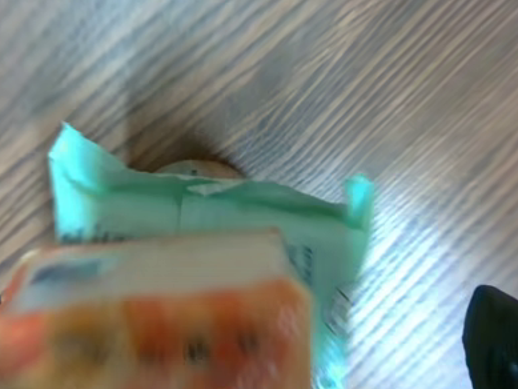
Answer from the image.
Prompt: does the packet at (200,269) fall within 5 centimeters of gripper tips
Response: Yes

